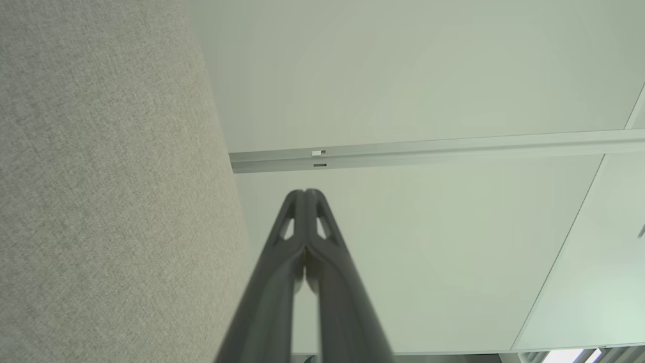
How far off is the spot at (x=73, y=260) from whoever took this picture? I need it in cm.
Roughly 15.5 centimeters
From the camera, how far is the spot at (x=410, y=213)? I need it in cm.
Roughly 86.6 centimeters
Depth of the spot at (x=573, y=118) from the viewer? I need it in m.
Roughly 0.705 meters
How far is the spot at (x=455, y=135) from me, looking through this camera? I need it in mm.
Roughly 729 millimeters
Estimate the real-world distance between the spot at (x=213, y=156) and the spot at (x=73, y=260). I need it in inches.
Roughly 9.1 inches
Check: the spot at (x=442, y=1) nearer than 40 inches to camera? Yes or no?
Yes
